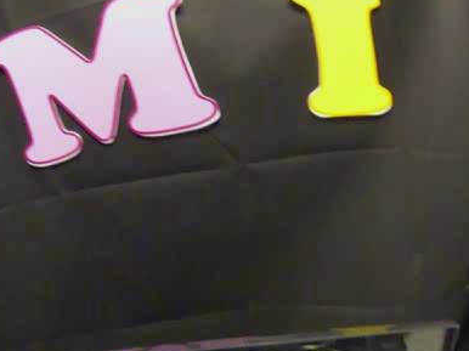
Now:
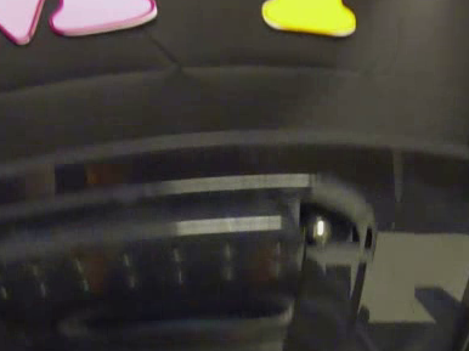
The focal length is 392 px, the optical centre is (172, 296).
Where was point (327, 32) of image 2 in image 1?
[367, 113]
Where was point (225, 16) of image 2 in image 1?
[277, 110]
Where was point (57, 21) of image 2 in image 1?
[135, 123]
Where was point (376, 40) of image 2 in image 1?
[410, 114]
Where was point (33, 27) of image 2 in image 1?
[114, 128]
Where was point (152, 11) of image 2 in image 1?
[216, 114]
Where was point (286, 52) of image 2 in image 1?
[332, 138]
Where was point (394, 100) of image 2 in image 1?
[430, 168]
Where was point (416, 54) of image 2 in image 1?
[448, 119]
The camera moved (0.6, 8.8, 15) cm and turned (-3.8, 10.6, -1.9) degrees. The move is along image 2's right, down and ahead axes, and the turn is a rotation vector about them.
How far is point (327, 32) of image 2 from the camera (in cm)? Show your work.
Same point in image 1: (367, 113)
Lens distortion: too large to triangulate
Estimated depth ≈ 46.0 cm
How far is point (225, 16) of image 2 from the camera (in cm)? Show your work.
Same point in image 1: (277, 110)
Lens distortion: too large to triangulate
Estimated depth ≈ 44.7 cm
